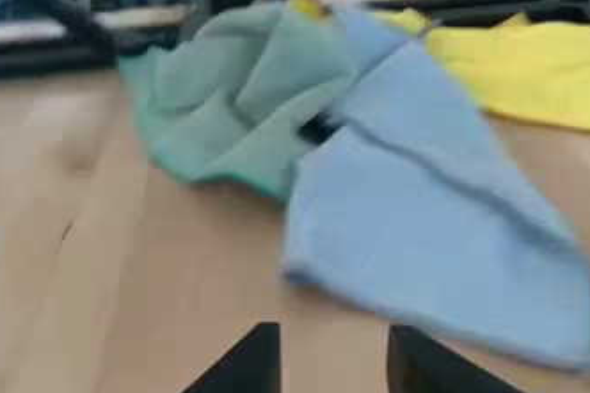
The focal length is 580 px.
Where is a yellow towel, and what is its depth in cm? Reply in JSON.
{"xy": [548, 73], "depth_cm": 50.6}
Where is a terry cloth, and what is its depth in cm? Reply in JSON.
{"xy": [228, 93], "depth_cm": 50.1}
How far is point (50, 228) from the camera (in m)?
0.43
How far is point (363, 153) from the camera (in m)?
0.40
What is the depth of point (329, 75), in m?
0.46
